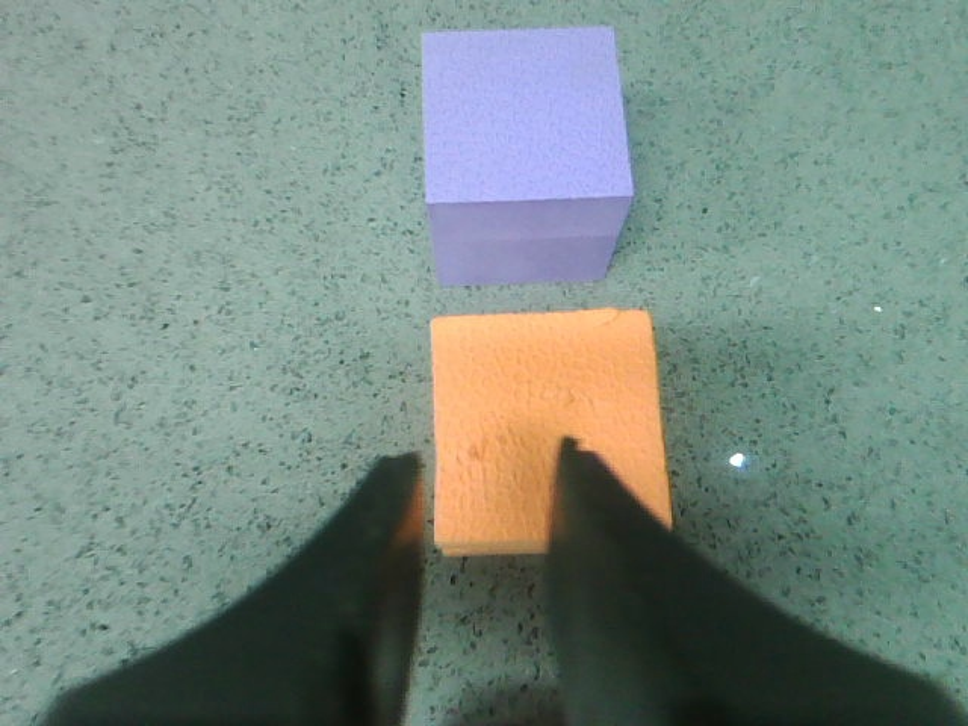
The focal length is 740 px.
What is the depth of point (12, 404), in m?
0.255
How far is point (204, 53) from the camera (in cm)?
30.6
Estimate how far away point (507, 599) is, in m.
0.232
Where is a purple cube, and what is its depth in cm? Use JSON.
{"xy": [525, 139], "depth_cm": 22.0}
